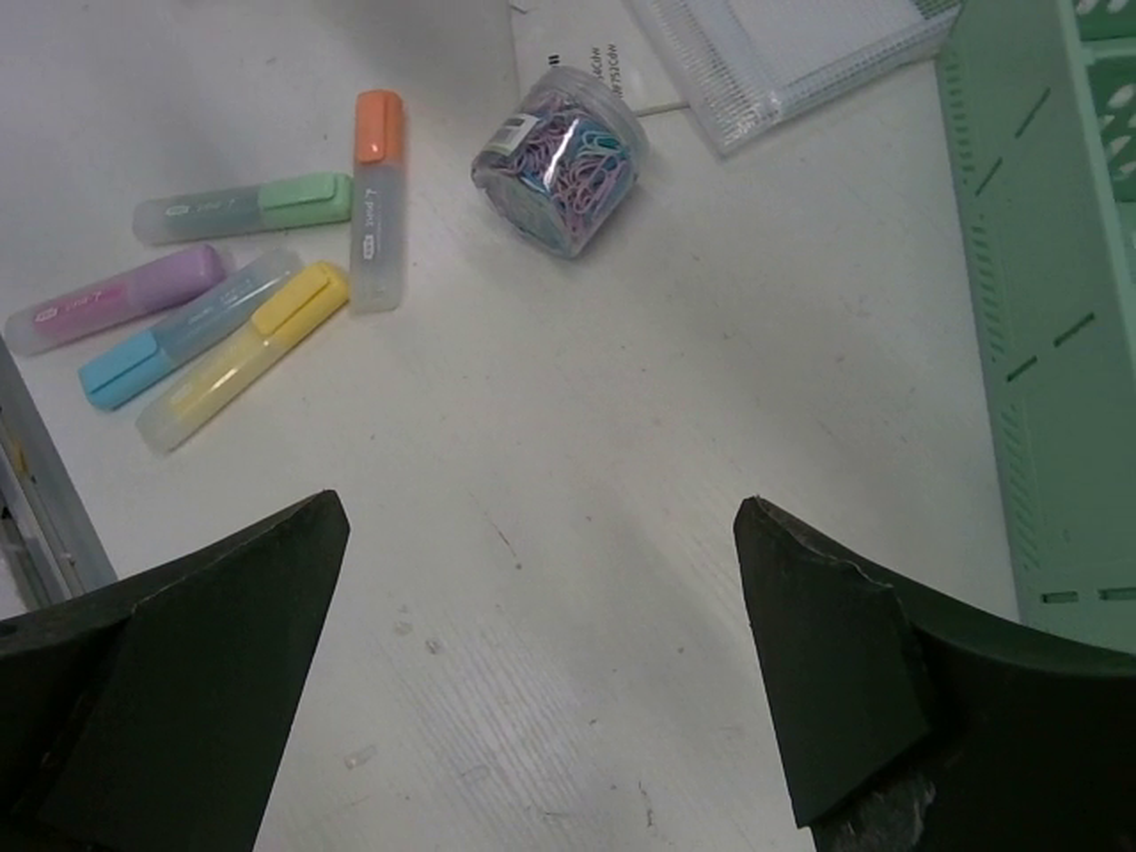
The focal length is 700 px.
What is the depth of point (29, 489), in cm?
35.9
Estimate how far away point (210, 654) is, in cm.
9.5
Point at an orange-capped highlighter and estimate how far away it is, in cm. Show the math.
Location: (380, 119)
Edges: (354, 201), (405, 201)
Span in the image = 405 - 354 = 51 px
Actual span: about 2.4 cm
Distance = focal length * actual span / span in the image = 700 * 2.4 / 51 = 32.9 cm
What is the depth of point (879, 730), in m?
0.084
